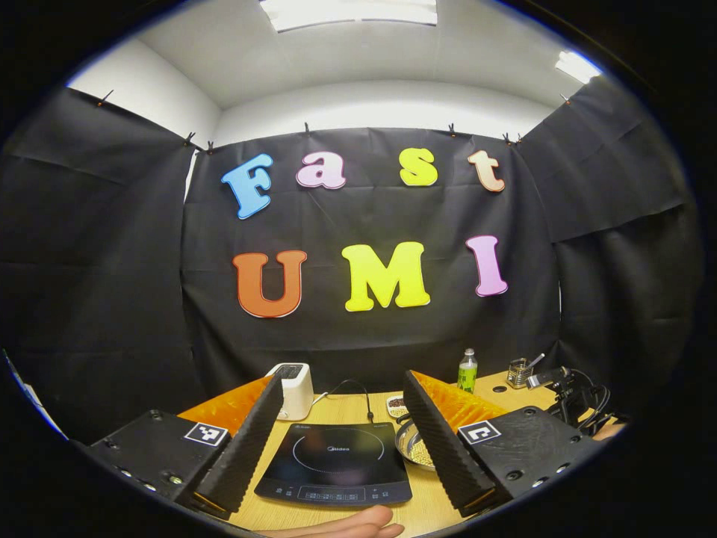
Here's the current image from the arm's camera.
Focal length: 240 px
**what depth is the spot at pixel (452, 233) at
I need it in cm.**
94.8 centimetres

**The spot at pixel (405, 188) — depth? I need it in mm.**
966 millimetres

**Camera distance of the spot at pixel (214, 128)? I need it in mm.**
1361 millimetres

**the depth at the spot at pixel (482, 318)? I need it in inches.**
35.2 inches

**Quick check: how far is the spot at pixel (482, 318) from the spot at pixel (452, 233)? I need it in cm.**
42.7 centimetres

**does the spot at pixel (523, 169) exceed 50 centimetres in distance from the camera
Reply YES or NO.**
YES

